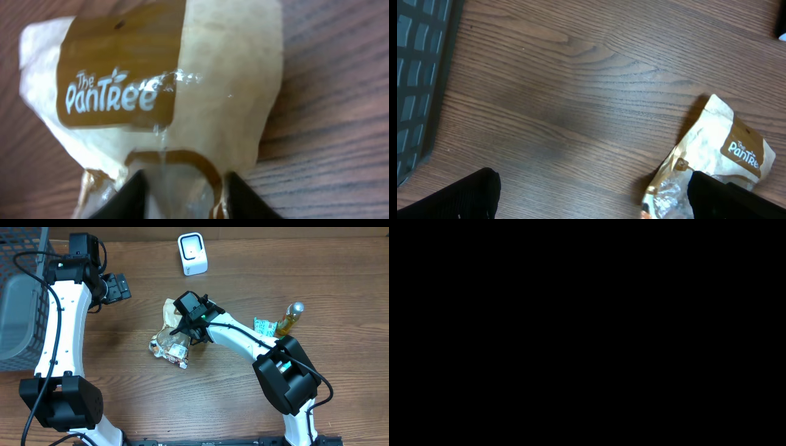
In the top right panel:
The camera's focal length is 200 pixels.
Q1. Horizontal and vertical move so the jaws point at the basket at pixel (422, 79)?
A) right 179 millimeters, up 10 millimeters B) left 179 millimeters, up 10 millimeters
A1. B

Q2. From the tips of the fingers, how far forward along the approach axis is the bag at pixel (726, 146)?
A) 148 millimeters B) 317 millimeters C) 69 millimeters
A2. A

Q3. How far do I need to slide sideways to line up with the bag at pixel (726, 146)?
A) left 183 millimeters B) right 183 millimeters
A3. B

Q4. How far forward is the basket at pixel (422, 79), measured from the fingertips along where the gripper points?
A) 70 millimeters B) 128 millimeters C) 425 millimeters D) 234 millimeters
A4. B

